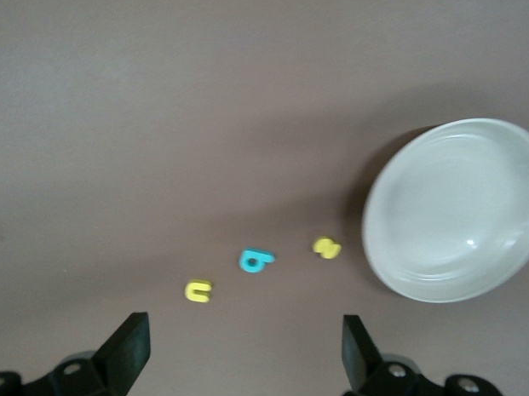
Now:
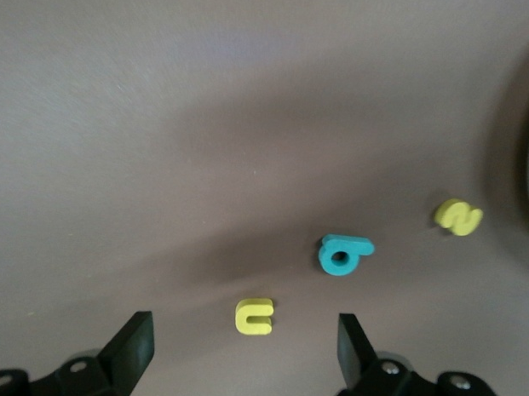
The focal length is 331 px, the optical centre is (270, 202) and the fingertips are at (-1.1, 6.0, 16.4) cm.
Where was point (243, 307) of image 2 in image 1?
[192, 283]
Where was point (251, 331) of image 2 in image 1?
[195, 299]
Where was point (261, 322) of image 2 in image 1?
[202, 294]
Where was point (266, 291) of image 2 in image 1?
[207, 276]
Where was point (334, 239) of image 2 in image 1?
[250, 250]
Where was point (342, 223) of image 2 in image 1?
[255, 241]
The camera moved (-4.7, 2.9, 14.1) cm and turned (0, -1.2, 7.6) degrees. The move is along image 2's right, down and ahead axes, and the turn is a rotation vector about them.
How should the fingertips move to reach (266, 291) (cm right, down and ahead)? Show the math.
Match in image 1: (207, 276)
Lens distortion: small
Corrected for the turn = (207, 276) rotated by (0, 1.2, -7.6) degrees = (224, 283)
Disparity in x = 224 - 266 = -42 px
Pixels from centre = 224 - 270 = -46 px
Depth = (focal length * move right - pixels from centre * move ahead) / disparity = (331 * (-4.7) - (-46) * 14.1) / (-42) = (-1555.7 - (-648.6)) / (-42) = -907.1 / (-42) = 21.6 cm
Right of the camera = (x - centre x) * depth / focal length = (266 - 270) * 21.6 / 331 = -0.3 cm
Down from the camera = (y - centre y) * depth / focal length = (291 - 202) * 21.6 / 331 = 5.8 cm
Offset = (right, down, depth) - fingertips = (-0.3, 5.8, 21.6) - (-1.1, 6.0, 16.4) = (0.8, -0.2, 5.2) cm
Between the fingers? no
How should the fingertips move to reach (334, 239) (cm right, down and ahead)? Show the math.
Match in image 1: (250, 250)
Lens distortion: small
Corrected for the turn = (250, 250) rotated by (0, 1.2, -7.6) degrees = (263, 252)
Disparity in x = 263 - 334 = -71 px
Pixels from centre = 263 - 270 = -7 px
Depth = (focal length * move right - pixels from centre * move ahead) / disparity = (331 * (-4.7) - (-7) * 14.1) / (-71) = (-1555.7 - (-98.7)) / (-71) = -1457 / (-71) = 20.5 cm
Right of the camera = (x - centre x) * depth / focal length = (334 - 270) * 20.5 / 331 = 4.0 cm
Down from the camera = (y - centre y) * depth / focal length = (239 - 202) * 20.5 / 331 = 2.3 cm
Offset = (right, down, depth) - fingertips = (4.0, 2.3, 20.5) - (-1.1, 6.0, 16.4) = (5.1, -3.7, 4.1) cm
Between the fingers? no
